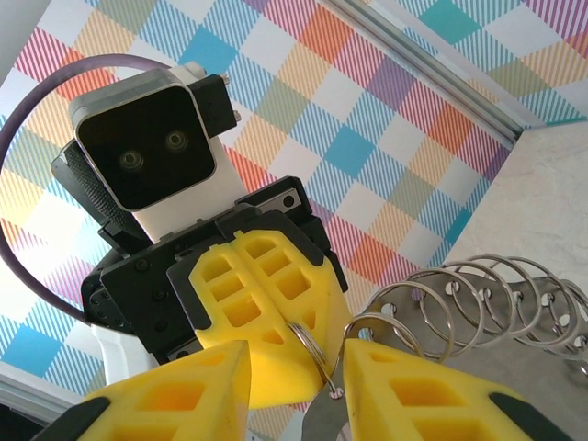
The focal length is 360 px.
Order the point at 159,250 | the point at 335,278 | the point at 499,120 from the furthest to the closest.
the point at 499,120 > the point at 159,250 > the point at 335,278

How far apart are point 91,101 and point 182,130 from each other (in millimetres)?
33

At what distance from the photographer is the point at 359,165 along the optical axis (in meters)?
0.792

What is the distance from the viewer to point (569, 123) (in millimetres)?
697

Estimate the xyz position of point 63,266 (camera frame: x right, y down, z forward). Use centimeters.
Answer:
(-45.5, 9.1, 72.2)

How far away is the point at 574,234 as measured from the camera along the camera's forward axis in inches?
21.38

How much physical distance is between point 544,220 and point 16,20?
39.93 inches

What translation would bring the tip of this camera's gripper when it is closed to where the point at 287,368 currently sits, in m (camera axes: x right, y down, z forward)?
(-0.002, 0.006, 0.009)

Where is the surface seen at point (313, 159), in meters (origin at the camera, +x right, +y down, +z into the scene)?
(0.052, -0.134, 0.774)

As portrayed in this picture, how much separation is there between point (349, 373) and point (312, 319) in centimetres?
2.9

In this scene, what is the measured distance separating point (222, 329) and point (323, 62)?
745mm

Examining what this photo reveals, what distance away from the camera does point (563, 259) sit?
53.7 centimetres

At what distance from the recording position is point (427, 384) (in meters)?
0.070

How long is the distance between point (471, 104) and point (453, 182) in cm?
17.6

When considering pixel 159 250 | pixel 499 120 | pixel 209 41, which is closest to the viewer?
pixel 159 250

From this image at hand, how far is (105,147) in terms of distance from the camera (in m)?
0.130

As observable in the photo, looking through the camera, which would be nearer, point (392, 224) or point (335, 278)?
point (335, 278)

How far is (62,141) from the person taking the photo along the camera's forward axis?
69.4 centimetres

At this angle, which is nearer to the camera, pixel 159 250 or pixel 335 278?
pixel 335 278

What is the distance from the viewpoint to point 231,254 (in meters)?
0.136

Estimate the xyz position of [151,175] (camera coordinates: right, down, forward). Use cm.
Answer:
(-5.5, -1.9, 14.4)

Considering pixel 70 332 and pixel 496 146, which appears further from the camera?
pixel 496 146

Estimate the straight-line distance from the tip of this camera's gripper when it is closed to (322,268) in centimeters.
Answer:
3.7

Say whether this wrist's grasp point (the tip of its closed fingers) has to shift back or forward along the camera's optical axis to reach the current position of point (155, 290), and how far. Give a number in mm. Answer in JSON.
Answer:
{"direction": "forward", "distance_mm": 63}

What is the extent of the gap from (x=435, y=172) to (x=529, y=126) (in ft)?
0.723

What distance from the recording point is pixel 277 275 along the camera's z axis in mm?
125

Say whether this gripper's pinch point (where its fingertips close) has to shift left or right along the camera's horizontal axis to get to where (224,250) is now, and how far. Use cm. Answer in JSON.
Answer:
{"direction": "left", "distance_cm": 2.6}
